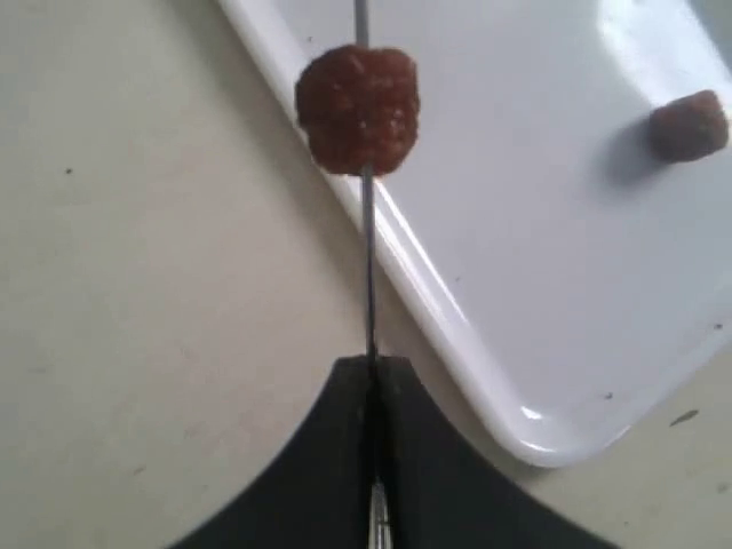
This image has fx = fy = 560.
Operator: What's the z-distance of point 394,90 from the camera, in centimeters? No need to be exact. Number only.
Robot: 10
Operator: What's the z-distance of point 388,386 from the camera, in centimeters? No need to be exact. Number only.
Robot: 10
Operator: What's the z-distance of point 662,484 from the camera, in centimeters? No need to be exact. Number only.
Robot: 22
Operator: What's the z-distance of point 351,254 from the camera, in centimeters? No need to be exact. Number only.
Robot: 21
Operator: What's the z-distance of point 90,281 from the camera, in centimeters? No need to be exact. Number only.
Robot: 19
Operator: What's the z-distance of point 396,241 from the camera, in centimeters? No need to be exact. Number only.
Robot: 21
